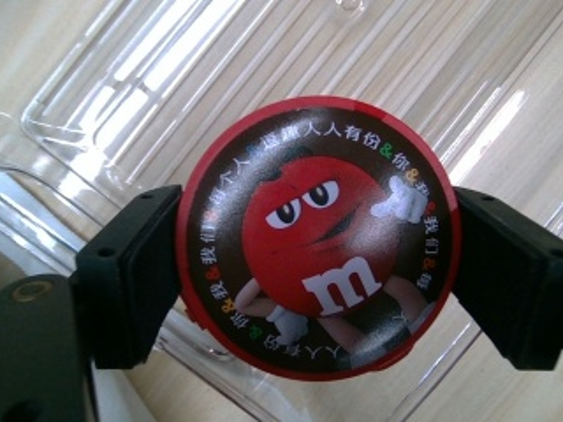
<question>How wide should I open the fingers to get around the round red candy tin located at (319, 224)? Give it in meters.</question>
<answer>0.063 meters</answer>
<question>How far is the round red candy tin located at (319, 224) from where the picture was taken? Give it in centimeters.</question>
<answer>8.2 centimeters</answer>
